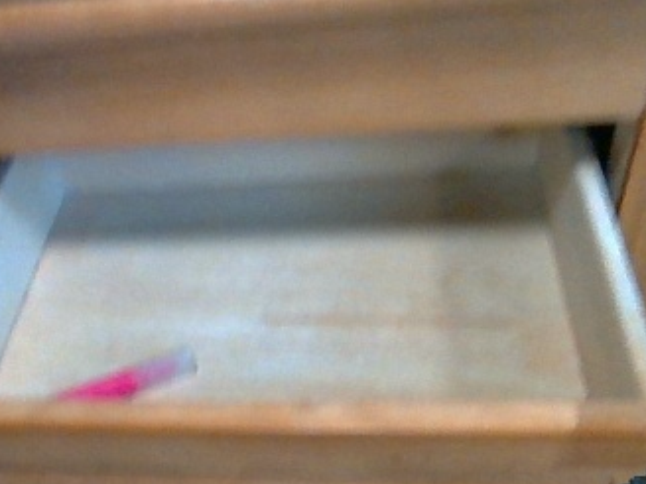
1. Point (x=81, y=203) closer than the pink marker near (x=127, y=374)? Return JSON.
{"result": false}
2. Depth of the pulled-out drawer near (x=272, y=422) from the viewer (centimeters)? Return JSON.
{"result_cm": 28.3}
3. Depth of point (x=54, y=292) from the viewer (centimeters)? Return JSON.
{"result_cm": 49.3}
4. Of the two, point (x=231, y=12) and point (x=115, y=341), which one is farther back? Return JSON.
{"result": "point (x=115, y=341)"}
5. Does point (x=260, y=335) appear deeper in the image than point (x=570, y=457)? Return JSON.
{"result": true}
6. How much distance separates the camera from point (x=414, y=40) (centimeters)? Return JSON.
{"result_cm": 37.2}
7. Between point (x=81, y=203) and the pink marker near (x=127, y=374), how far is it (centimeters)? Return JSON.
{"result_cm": 17.2}
